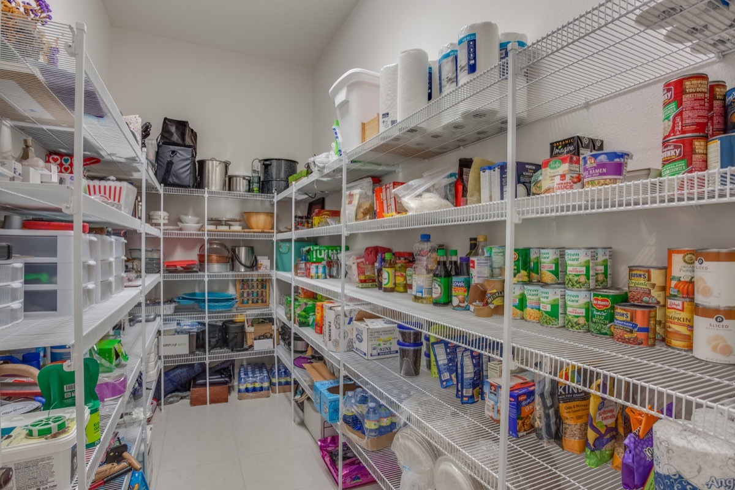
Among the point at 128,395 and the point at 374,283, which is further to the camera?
the point at 374,283

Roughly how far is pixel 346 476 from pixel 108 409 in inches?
50.6

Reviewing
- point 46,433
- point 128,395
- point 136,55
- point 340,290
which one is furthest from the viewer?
point 136,55

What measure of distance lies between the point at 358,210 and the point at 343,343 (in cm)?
75

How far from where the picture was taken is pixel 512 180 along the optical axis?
1.03 m

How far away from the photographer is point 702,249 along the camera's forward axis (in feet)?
2.56

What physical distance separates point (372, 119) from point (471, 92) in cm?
84

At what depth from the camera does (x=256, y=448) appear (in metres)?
2.63

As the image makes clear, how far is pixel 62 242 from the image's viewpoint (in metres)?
1.35

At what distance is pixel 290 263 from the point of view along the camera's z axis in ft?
12.2

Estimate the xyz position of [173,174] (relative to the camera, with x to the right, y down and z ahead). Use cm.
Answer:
(-169, -61, 339)

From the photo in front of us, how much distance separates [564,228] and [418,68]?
2.82 feet

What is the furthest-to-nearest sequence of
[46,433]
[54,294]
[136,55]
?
[136,55], [54,294], [46,433]

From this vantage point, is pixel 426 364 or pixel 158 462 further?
pixel 158 462

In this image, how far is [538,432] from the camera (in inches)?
48.9

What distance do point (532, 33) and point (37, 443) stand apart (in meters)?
1.98

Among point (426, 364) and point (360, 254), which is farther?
point (360, 254)

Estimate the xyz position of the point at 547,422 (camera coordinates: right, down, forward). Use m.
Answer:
(0.56, 0.55, 1.21)

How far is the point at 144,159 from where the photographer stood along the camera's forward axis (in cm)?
211

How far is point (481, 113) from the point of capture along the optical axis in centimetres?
146

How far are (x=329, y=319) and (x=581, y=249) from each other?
164cm

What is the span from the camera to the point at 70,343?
3.31ft

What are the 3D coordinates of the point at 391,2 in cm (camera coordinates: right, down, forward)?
(16, -159, 256)
